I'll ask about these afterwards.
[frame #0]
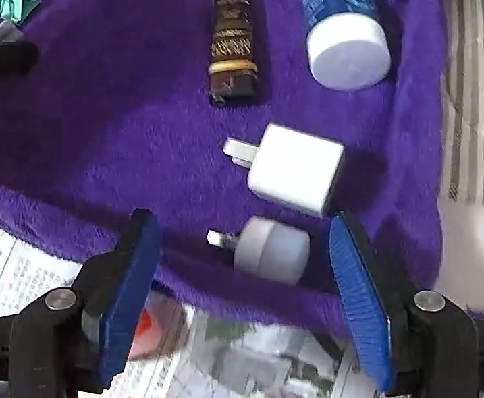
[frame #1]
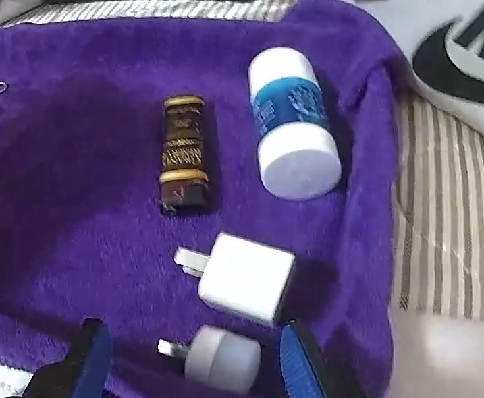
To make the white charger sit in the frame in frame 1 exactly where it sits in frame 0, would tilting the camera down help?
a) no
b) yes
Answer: b
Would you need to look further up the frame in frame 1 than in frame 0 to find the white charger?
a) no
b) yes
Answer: a
